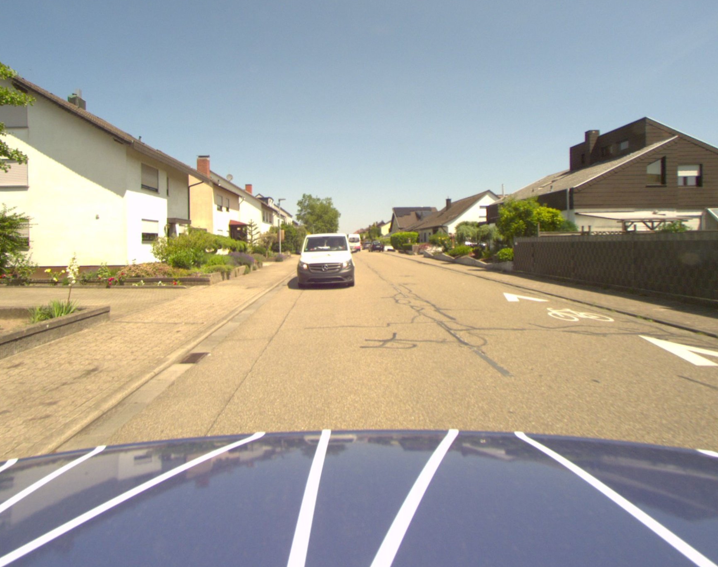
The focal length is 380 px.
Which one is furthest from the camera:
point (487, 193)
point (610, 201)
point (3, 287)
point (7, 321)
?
point (487, 193)

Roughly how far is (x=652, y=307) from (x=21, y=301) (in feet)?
51.9

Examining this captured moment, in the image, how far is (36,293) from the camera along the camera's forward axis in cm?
1151

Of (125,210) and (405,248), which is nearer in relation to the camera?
(125,210)

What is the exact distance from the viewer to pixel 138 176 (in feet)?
54.3

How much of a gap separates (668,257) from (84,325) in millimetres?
12376

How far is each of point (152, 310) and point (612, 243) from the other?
12.4 m

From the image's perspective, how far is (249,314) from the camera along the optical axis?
878 centimetres

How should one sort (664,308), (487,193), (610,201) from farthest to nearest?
(487,193) → (610,201) → (664,308)

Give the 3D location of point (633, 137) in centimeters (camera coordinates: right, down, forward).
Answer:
(1567, -850, 2237)

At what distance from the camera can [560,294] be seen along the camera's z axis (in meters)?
10.6

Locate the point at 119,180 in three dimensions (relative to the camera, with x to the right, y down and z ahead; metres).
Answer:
(-10.82, -4.59, 15.59)

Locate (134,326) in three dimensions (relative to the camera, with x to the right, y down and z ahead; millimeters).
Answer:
(-4561, 849, 7318)

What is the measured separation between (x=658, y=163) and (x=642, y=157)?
1.37m

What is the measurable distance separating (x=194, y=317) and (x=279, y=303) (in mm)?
2504

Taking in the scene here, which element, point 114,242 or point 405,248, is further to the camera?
point 405,248

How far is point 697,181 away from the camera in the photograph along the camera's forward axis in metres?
22.2

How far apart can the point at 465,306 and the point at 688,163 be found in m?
21.7

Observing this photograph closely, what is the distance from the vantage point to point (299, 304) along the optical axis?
10.0 meters

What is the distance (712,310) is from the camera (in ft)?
26.8

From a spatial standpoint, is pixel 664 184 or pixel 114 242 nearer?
pixel 114 242

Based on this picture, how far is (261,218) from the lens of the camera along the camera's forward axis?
1803 inches

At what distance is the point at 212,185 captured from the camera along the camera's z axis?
27276 mm
